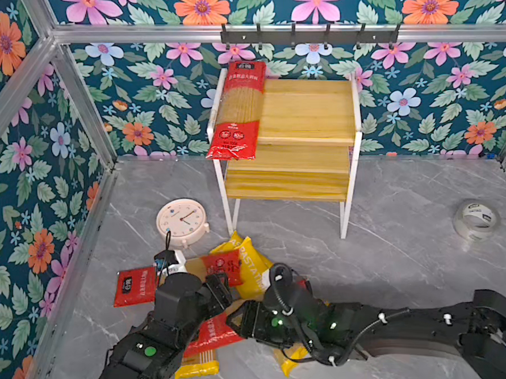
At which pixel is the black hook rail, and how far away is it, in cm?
(259, 37), 93.6 cm
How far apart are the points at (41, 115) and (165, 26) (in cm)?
35.2
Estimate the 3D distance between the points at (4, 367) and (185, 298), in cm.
50.0
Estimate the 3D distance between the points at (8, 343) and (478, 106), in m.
1.253
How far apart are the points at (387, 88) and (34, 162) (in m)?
0.871
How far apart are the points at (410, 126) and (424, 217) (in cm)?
27.1
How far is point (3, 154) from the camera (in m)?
0.832
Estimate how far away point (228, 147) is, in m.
0.757
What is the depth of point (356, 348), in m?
0.608
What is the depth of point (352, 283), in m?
0.978
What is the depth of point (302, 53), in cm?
100.9
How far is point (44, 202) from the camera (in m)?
0.976
